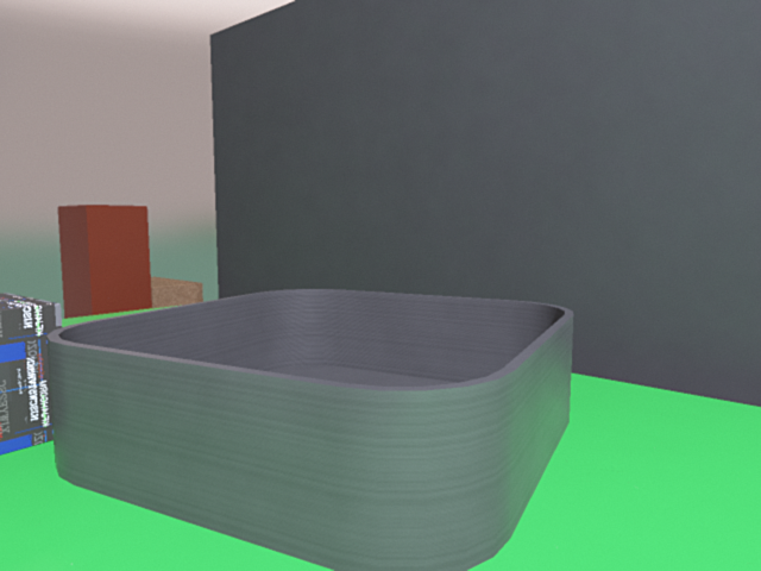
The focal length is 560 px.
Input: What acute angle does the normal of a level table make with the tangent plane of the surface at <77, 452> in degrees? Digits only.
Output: 0
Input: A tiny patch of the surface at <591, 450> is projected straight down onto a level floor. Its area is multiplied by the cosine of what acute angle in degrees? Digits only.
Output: 0
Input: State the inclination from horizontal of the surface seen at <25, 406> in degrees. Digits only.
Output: 90
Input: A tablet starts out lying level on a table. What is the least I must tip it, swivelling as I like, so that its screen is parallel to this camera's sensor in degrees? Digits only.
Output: 84
